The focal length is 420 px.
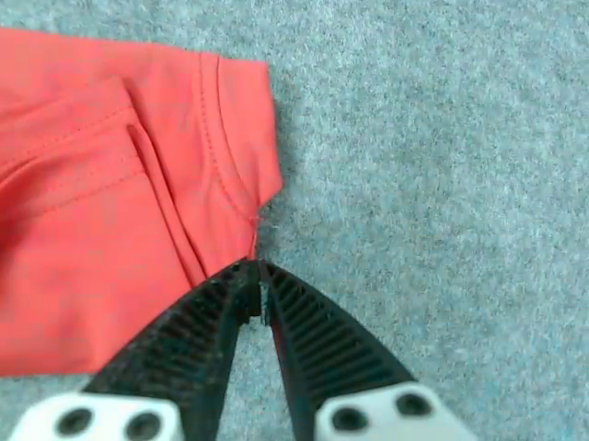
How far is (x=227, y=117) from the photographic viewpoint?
0.17m

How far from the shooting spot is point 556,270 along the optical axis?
0.23 m

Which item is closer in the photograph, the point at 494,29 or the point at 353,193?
the point at 353,193

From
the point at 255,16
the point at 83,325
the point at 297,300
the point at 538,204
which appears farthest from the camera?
the point at 538,204

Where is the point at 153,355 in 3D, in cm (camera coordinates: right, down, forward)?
(-3.0, 3.0, 9.1)

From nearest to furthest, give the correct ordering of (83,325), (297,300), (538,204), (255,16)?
(297,300)
(83,325)
(255,16)
(538,204)

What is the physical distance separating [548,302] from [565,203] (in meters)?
0.06

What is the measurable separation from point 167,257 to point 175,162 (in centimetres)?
3.7

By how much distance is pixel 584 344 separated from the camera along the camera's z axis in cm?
22.7

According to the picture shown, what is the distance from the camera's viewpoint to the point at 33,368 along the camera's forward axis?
0.478ft

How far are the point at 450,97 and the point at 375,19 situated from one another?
2.16 inches

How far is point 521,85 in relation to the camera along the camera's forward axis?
22.9cm

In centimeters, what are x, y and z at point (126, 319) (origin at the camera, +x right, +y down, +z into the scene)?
(-5.9, 3.8, 15.2)

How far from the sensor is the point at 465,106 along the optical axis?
217mm

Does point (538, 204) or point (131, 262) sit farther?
point (538, 204)

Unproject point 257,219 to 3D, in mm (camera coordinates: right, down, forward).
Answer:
(-13, 2, 167)

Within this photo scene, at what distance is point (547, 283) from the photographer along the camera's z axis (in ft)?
0.73

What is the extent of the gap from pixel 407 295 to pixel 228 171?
0.338 feet

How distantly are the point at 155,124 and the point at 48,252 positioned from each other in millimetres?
60

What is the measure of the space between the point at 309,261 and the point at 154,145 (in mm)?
81

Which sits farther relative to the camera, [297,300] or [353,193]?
[353,193]

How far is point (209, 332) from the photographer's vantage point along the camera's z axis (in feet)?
0.33

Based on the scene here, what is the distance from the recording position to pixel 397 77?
0.21 meters
